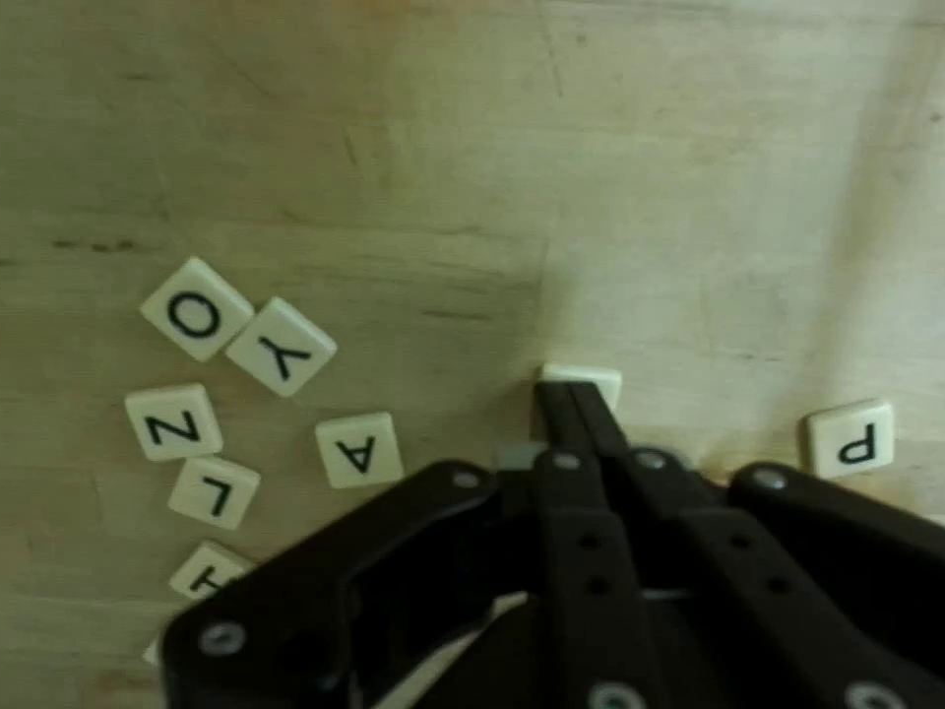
The real width of the tile is roughly 0.8 inches.
In this image, the depth of the tile is roughly 7.0 inches.
